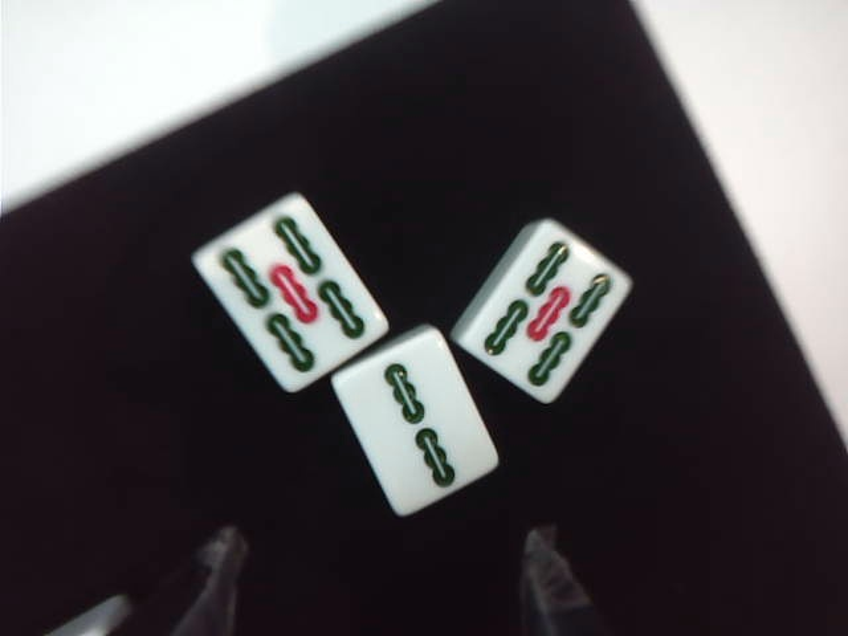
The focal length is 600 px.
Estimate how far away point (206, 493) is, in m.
0.175
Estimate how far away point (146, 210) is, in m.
0.171
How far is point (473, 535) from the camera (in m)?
0.190
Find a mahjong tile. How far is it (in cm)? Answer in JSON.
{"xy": [278, 272], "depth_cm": 15.5}
